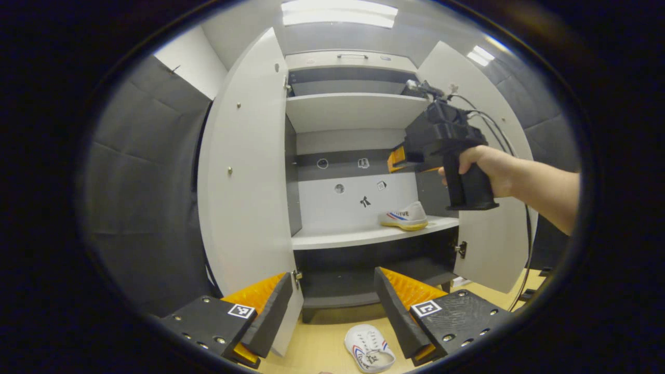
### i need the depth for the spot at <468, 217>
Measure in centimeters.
33.1 cm

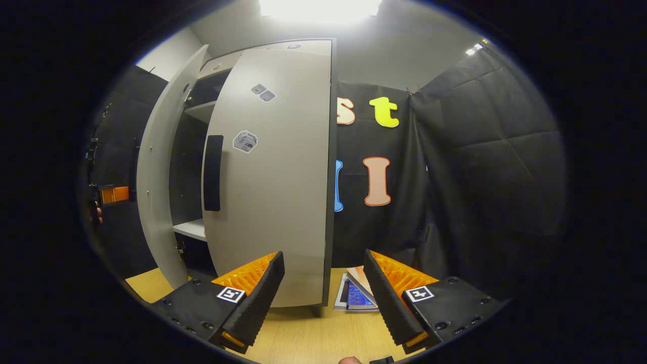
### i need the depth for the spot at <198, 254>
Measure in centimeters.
43.5 cm

